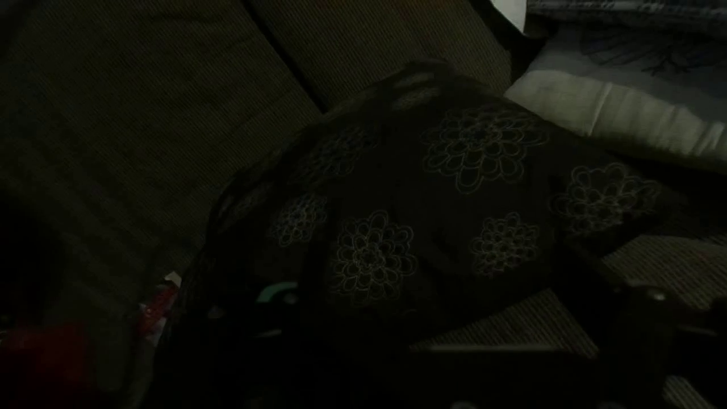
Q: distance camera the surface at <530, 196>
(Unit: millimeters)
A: ~302 millimeters.
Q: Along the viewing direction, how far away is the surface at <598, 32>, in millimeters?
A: ~593 millimeters.
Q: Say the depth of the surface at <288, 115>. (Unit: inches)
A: ~27.2 inches.
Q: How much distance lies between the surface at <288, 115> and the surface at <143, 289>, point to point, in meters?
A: ~0.391 meters.
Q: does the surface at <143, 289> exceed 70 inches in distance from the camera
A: Nope.
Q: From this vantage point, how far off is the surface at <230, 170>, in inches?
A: ~27.3 inches.
